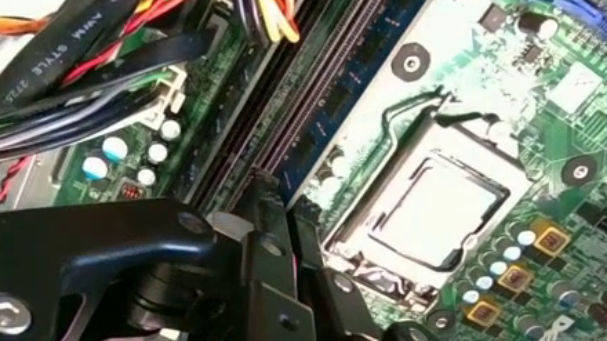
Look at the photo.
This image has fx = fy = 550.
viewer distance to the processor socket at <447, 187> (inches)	7.2
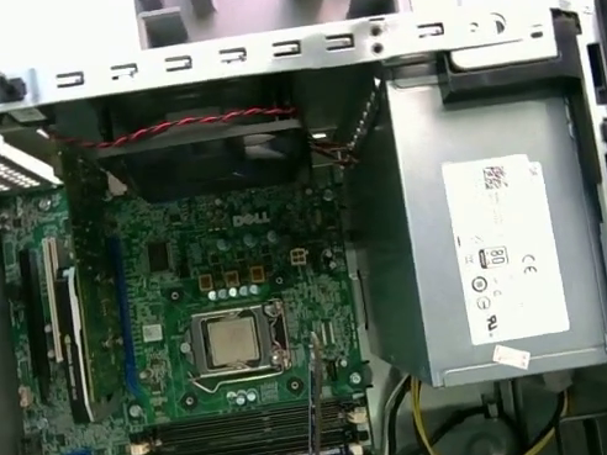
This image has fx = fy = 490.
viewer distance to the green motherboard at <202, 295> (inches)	13.7
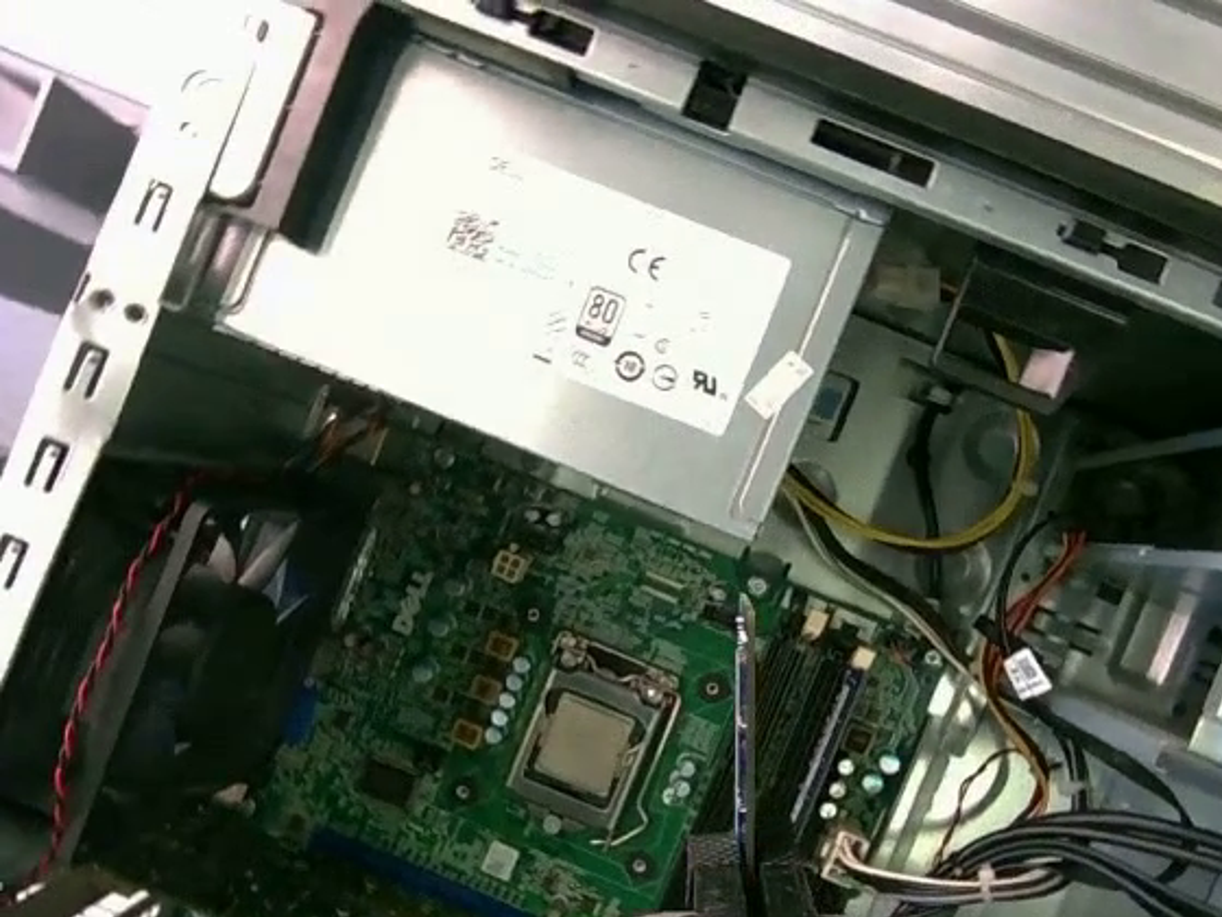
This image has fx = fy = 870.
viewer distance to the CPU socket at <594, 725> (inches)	13.0
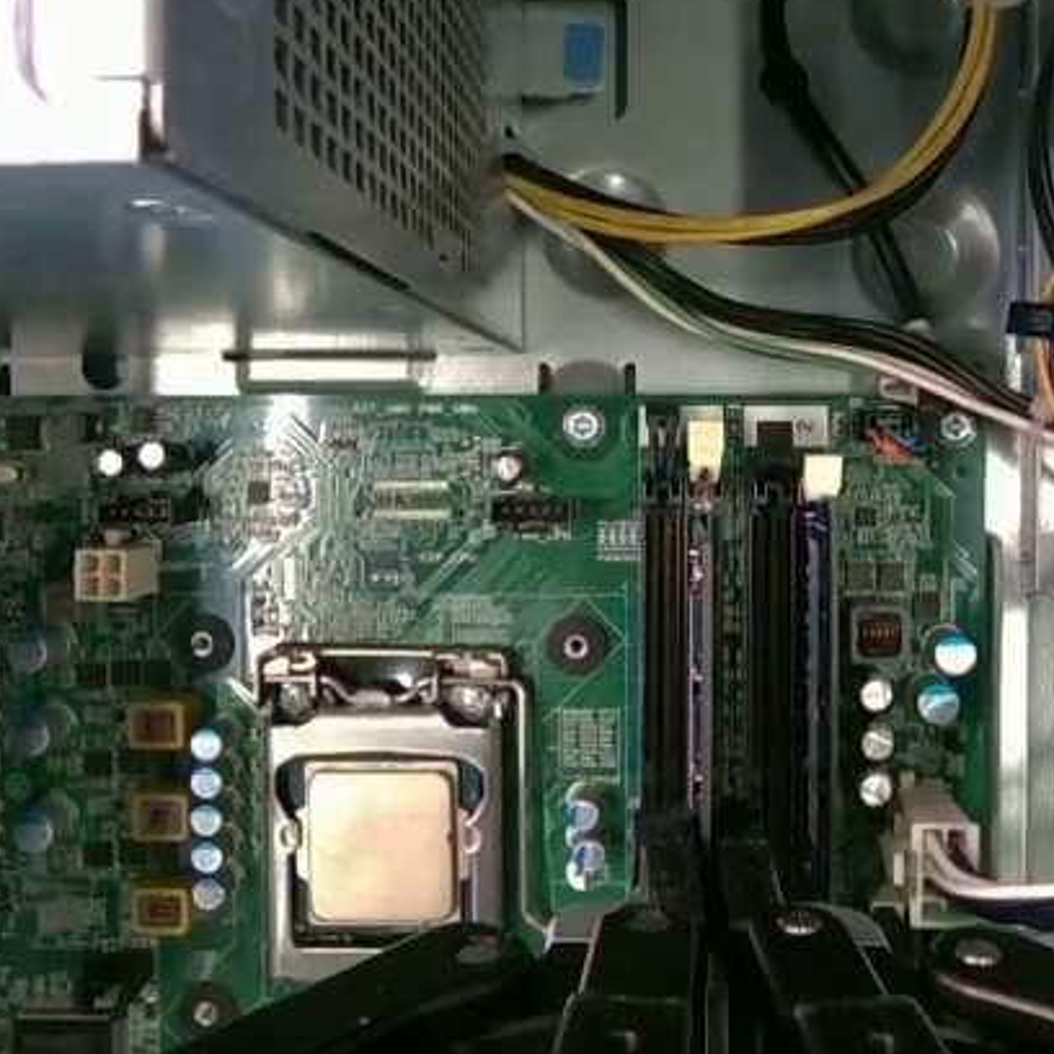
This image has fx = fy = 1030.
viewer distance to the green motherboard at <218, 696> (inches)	8.0
